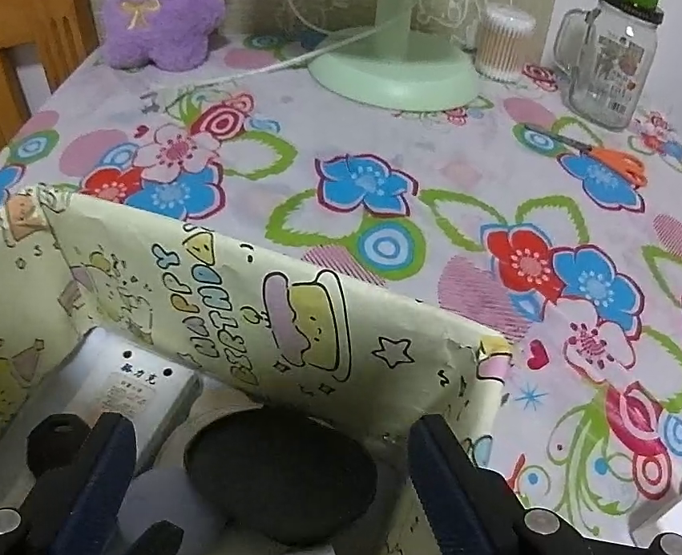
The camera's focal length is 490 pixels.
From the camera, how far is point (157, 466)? ~0.181 metres
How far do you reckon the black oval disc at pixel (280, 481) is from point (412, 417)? ~0.054 metres
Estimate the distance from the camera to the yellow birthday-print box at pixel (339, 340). ~0.163 metres
